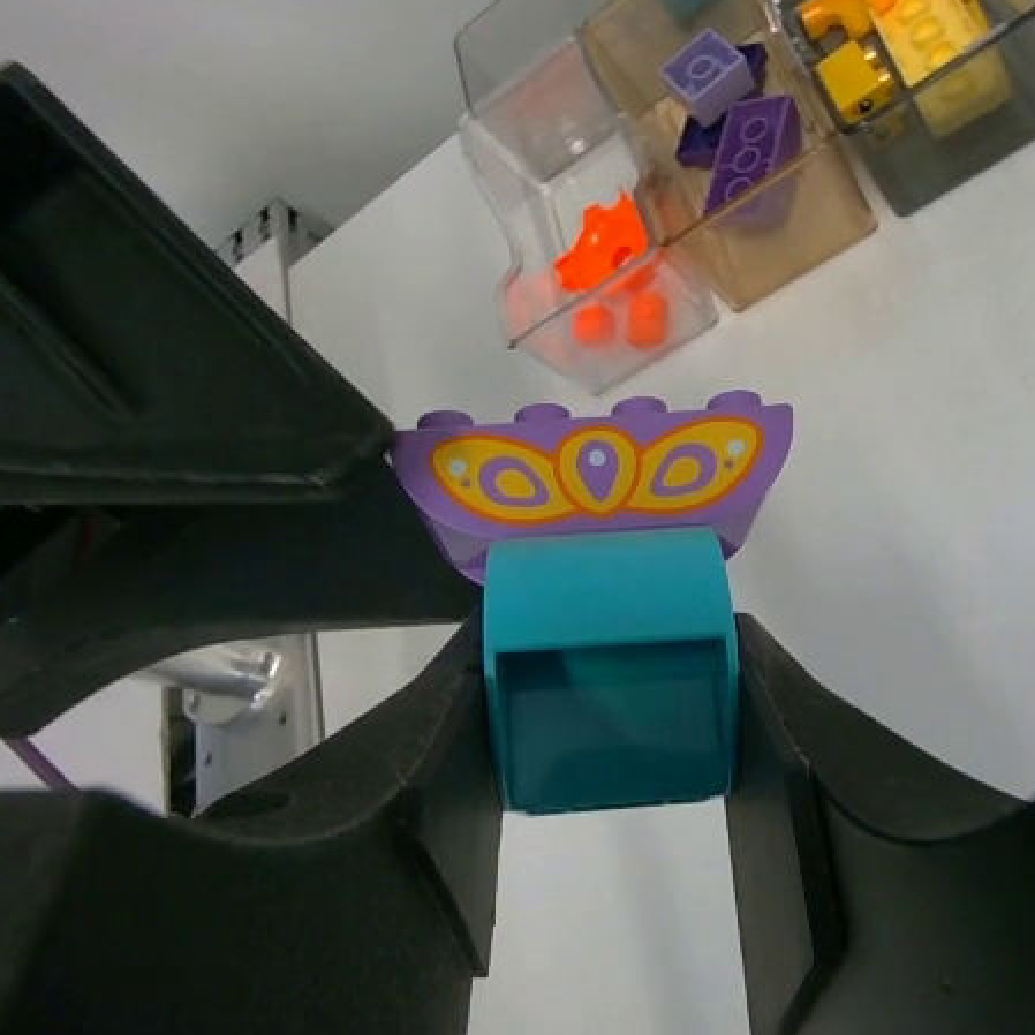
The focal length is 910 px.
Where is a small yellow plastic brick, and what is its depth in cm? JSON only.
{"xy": [856, 77], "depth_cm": 37.9}
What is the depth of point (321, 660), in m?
0.485
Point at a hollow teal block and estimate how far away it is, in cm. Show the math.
Pixel: (609, 625)
Edge pixels: (602, 536), (621, 805)
Span in the image = √((621 − 602)² + (805 − 536)²) = 270 px
Physical span ≈ 3.6 cm
Depth = focal length × physical span ÷ span in the image = 910 × 3.6 ÷ 270 = 12.1 cm
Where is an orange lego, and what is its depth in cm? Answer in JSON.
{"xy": [614, 238], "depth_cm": 44.5}
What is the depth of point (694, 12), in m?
0.451
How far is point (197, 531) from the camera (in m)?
0.190
